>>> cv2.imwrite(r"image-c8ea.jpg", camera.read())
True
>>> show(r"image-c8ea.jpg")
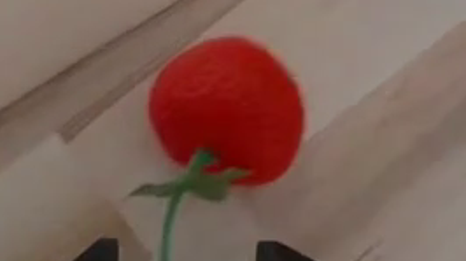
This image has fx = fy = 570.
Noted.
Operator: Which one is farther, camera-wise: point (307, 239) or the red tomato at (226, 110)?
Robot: Point (307, 239).
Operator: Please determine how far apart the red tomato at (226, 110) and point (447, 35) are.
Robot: 0.083 m.
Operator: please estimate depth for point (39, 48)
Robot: 0.165 m.
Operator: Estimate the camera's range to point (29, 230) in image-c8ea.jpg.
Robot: 0.154 m.
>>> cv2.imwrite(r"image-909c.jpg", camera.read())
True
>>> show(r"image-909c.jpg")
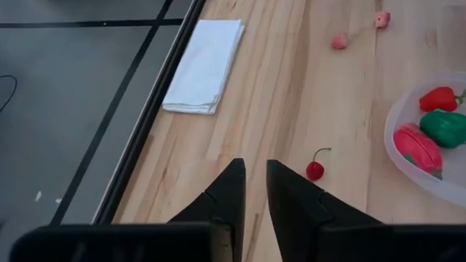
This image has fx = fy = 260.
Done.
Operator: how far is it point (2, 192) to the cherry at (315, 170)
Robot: 2.200 m.
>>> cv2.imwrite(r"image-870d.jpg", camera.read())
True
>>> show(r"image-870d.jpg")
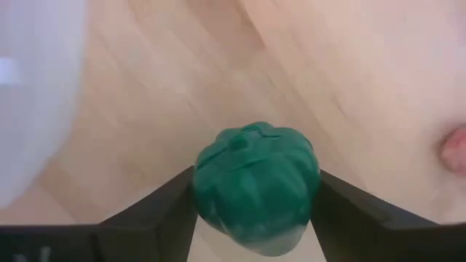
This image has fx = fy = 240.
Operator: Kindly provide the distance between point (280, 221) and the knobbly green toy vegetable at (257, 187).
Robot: 0.014 m.
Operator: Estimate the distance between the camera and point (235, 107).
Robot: 0.126 m.
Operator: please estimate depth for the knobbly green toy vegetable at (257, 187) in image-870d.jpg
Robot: 0.078 m.
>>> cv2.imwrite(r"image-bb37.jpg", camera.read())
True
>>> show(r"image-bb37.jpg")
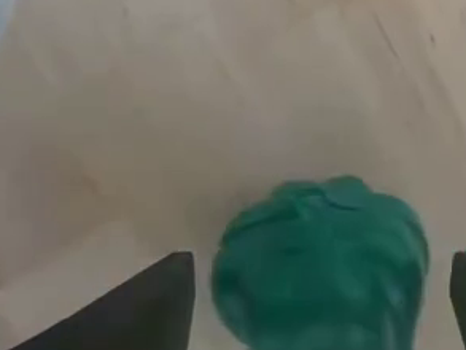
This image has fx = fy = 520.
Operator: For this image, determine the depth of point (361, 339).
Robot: 0.095 m.
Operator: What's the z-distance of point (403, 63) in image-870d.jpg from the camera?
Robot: 0.129 m.
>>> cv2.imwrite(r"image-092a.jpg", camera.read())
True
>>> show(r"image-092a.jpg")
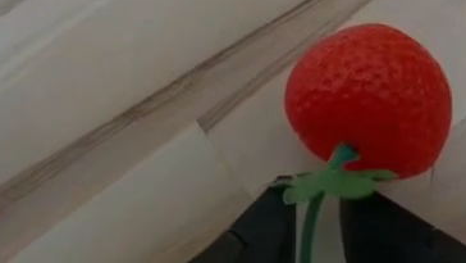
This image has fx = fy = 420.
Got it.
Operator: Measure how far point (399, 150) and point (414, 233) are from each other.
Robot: 0.027 m.
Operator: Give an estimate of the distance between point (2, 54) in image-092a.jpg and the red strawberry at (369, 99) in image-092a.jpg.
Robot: 0.119 m.
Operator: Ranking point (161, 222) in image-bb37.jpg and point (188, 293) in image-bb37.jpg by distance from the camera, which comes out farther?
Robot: Point (161, 222) in image-bb37.jpg.
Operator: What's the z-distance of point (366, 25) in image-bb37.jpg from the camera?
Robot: 0.129 m.
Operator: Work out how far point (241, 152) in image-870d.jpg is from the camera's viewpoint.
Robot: 0.084 m.
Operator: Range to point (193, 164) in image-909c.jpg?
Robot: 0.458 m.
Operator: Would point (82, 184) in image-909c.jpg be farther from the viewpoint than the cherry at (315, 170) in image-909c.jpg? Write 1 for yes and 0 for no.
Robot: 1
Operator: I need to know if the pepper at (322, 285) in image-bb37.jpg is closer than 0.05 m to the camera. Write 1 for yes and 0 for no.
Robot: 0
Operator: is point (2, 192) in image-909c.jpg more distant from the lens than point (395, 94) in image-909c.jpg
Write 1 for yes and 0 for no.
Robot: 1
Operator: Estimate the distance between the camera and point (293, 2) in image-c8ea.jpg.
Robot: 0.180 m.
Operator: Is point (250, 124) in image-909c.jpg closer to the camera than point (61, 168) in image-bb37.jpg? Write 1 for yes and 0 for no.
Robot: 0
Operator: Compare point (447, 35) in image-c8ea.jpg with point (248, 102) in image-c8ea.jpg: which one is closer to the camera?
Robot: Point (248, 102) in image-c8ea.jpg.
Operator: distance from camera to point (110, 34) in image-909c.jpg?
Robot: 2.282 m.
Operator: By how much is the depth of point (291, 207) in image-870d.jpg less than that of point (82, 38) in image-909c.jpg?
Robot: 2.294 m.
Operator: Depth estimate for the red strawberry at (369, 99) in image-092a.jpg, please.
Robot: 0.089 m.
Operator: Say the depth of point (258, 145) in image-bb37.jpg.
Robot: 0.132 m.
